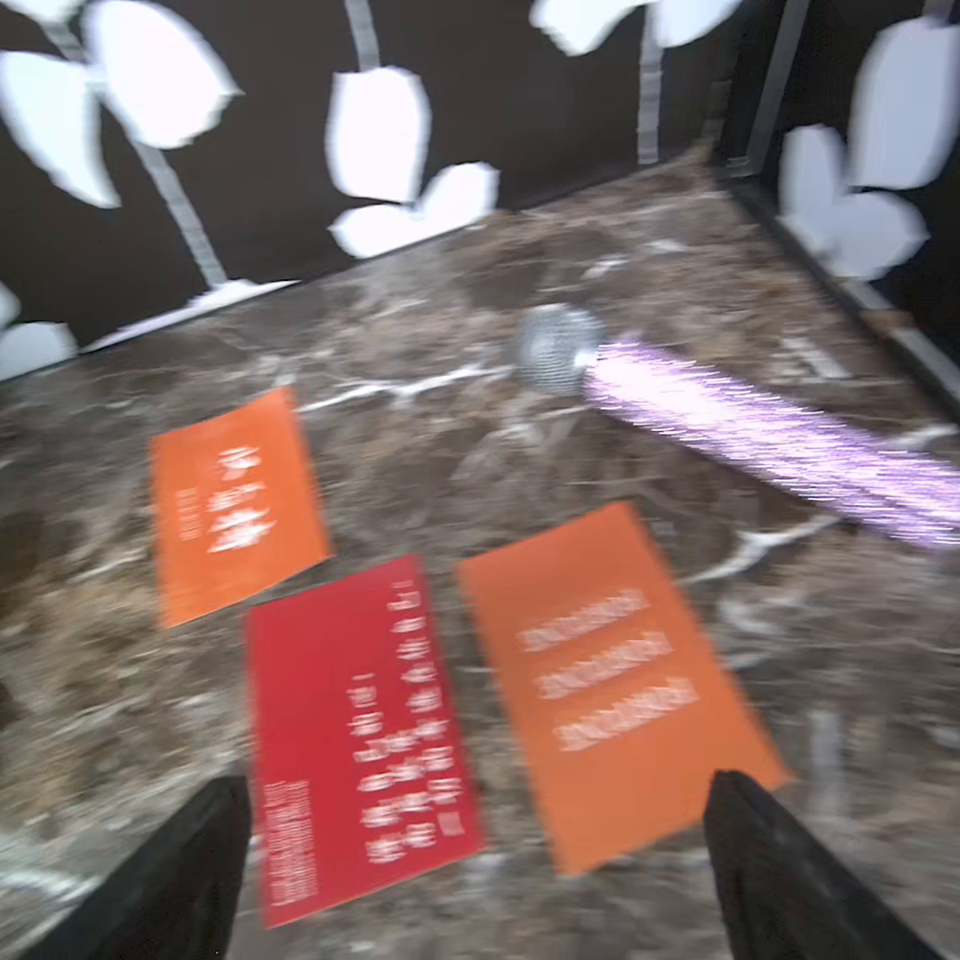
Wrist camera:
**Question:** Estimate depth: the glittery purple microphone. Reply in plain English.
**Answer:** Roughly 27.7 centimeters.

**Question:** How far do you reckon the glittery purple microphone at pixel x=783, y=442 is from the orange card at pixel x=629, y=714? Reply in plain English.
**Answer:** The distance is about 15.1 centimeters.

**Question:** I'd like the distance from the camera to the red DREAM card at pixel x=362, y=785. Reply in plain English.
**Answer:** The red DREAM card at pixel x=362, y=785 sits about 24.8 centimeters away.

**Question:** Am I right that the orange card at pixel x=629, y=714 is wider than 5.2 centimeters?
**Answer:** Yes

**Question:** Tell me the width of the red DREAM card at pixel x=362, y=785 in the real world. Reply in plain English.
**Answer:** About 9.8 centimeters.

